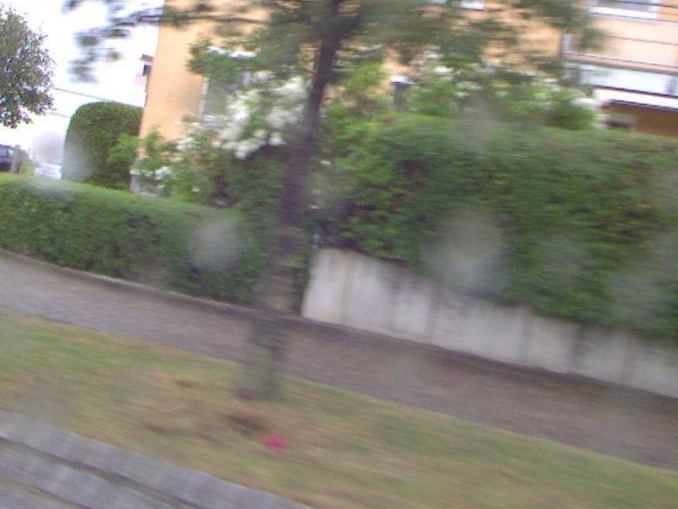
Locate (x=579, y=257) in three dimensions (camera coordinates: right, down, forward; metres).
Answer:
(2.26, 0.01, 8.48)

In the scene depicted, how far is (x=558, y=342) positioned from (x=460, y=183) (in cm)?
186

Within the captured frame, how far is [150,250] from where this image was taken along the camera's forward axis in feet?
35.0

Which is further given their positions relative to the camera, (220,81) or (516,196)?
(220,81)

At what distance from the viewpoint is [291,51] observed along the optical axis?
6493mm

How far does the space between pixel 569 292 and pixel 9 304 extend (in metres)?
5.61

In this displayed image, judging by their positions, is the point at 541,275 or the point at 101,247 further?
the point at 101,247

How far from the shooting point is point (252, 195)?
1003 centimetres

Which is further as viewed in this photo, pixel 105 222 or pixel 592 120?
pixel 105 222

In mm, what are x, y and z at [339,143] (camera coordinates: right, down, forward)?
(-1, -1315, 10551)

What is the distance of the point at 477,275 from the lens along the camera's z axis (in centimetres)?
897

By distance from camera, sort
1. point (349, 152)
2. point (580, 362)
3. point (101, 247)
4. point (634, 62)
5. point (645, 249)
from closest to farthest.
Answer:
1. point (645, 249)
2. point (580, 362)
3. point (349, 152)
4. point (101, 247)
5. point (634, 62)

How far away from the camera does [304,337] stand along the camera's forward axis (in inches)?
362

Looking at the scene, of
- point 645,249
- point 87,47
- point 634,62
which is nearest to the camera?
point 87,47

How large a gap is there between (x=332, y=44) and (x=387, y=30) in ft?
4.32

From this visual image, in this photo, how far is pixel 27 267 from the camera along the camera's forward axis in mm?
11415

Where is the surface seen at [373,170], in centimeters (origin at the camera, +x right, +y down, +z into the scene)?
(37, -89, 951)

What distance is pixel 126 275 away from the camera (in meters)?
11.0

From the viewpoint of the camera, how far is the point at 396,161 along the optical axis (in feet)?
30.7

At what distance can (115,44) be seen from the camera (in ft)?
14.8

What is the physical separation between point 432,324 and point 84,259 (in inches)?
189

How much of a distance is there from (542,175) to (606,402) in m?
2.08

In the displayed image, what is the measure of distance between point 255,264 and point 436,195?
2312 mm
